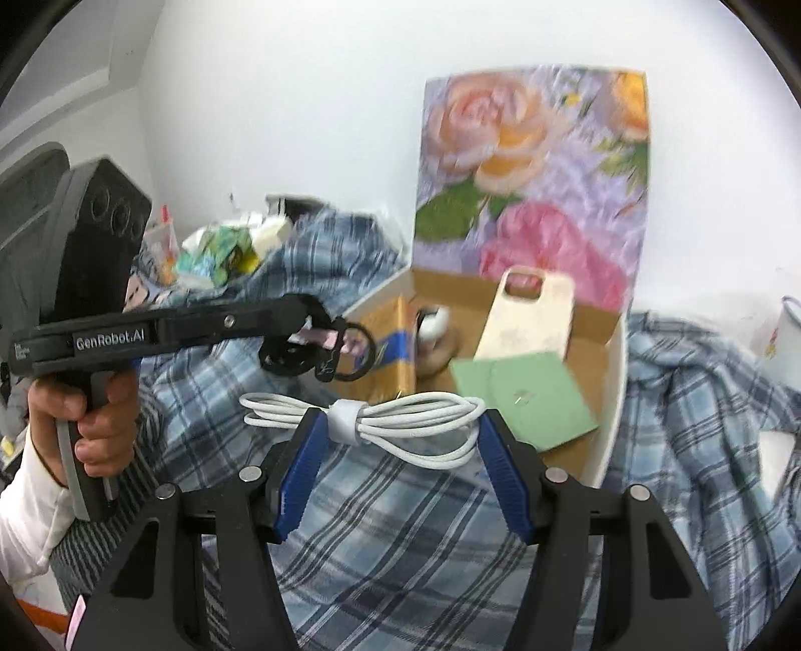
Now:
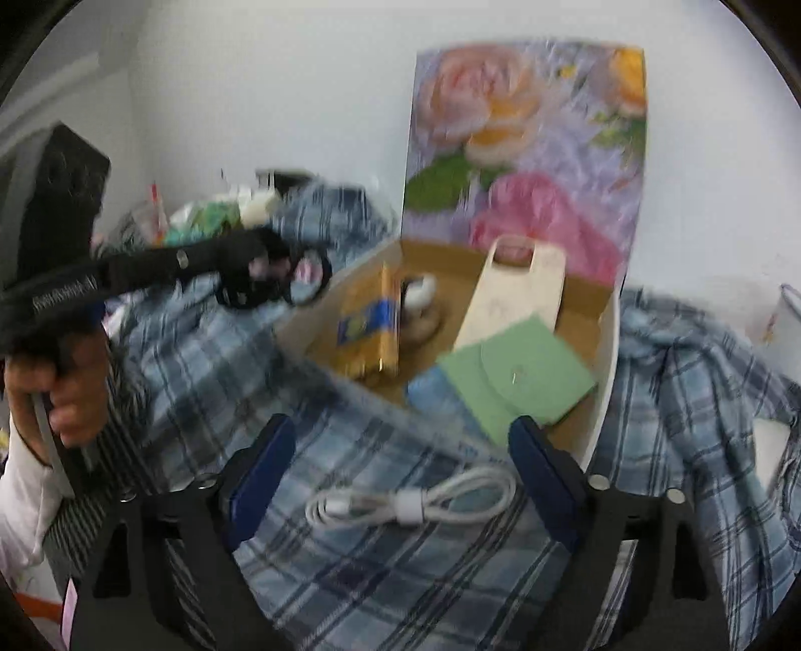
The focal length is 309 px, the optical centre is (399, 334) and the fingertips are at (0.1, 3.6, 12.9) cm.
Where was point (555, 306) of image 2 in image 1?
[564, 334]
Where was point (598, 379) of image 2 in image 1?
[607, 404]
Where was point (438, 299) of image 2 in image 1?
[451, 330]
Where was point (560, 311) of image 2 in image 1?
[570, 339]
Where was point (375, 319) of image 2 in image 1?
[391, 350]
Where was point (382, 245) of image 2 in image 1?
[394, 275]
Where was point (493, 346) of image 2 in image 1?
[506, 375]
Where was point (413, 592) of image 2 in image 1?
[432, 612]
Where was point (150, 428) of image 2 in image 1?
[164, 452]
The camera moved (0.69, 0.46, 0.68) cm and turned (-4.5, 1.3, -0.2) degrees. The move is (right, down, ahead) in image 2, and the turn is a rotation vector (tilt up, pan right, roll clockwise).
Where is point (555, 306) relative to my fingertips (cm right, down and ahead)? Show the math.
Same point in image 1: (564, 334)
Lens distortion: too large to triangulate
Depth by eye ≈ 22.3 cm
Right of the camera ≈ 12.4 cm
Down from the camera ≈ -2.3 cm
Offset = (right, down, depth) − fingertips = (12.4, -2.3, 22.3) − (0.1, 3.6, 12.9) = (12.3, -5.9, 9.4) cm
Would closing now pinch that exact spot? no
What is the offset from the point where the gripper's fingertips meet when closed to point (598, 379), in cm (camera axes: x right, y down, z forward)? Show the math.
Same point in image 1: (607, 404)
Lens distortion: too large to triangulate
Depth by eye ≈ 18.6 cm
Right of the camera ≈ 14.2 cm
Down from the camera ≈ 3.2 cm
Offset = (right, down, depth) − fingertips = (14.2, 3.2, 18.6) − (0.1, 3.6, 12.9) = (14.1, -0.4, 5.7) cm
Would closing now pinch that exact spot? no
